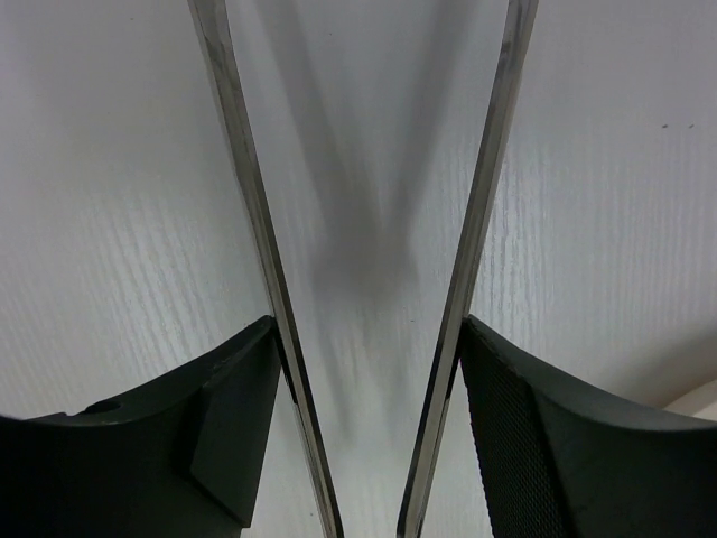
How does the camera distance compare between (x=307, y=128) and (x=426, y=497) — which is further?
(x=426, y=497)

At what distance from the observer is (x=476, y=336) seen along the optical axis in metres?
0.126

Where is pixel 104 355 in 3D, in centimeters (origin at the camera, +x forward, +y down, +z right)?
(17.9, 3.6, -10.7)

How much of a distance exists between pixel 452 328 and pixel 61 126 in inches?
6.50

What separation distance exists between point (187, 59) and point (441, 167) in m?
0.097

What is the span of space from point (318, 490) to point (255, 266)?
0.113m

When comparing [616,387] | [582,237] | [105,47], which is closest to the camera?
[105,47]

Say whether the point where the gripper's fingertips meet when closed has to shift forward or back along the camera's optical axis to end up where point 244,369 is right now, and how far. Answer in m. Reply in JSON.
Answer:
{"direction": "back", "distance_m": 0.041}

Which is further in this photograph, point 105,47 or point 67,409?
point 67,409

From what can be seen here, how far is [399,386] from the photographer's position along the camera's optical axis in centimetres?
19.0

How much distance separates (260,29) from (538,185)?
0.114 m

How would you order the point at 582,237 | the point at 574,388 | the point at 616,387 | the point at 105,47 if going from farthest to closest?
the point at 616,387, the point at 582,237, the point at 105,47, the point at 574,388

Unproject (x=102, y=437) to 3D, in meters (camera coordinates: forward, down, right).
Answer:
(0.053, 0.020, -0.032)

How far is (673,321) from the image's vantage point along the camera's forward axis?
187 mm

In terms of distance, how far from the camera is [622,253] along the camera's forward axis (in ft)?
0.579

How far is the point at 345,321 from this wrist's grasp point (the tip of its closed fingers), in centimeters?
3.2

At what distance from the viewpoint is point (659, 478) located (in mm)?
50

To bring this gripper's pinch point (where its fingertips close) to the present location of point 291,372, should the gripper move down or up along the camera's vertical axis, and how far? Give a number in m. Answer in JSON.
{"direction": "down", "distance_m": 0.024}

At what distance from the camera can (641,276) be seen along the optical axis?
0.180m

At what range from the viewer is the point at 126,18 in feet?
0.472

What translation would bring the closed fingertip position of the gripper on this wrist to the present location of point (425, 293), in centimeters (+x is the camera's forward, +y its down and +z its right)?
(2.8, -1.0, 2.4)

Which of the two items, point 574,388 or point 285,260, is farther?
point 285,260

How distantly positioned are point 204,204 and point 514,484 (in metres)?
0.135

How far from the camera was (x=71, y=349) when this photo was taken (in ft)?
0.584

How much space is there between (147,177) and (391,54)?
0.322ft

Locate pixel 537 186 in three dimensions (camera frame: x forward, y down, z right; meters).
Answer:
(0.167, -0.032, 0.066)

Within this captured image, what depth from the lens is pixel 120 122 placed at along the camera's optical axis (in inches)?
6.04
